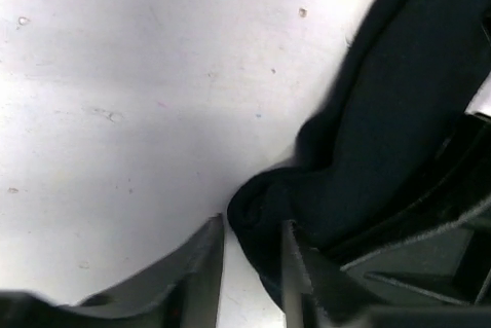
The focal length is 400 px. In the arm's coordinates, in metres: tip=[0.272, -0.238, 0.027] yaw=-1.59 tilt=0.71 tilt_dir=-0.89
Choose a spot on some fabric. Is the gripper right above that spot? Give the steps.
Fabric: pixel (419, 59)
Spot straight below the gripper: (233, 211)
Error right in the picture ≈ 0.092 m
Error up in the picture ≈ 0.053 m
Picture right, in the arm's axes = (cos(yaw), sin(yaw)) = (cos(-1.59), sin(-1.59)) = (-0.019, -1.000)
Picture up, in the arm's axes = (-sin(yaw), cos(yaw)) = (1.000, -0.019)
Move = error right · picture right + error up · picture up = 0.092 · (-0.019, -1.000) + 0.053 · (1.000, -0.019) = (0.051, -0.093) m
Goal = tip + move = (0.272, -0.238) + (0.051, -0.093) = (0.323, -0.331) m
Distance to move = √(0.051² + (-0.093)²) = 0.106 m
Lined up (within 0.02 m)? 0.106 ≥ 0.02, so no
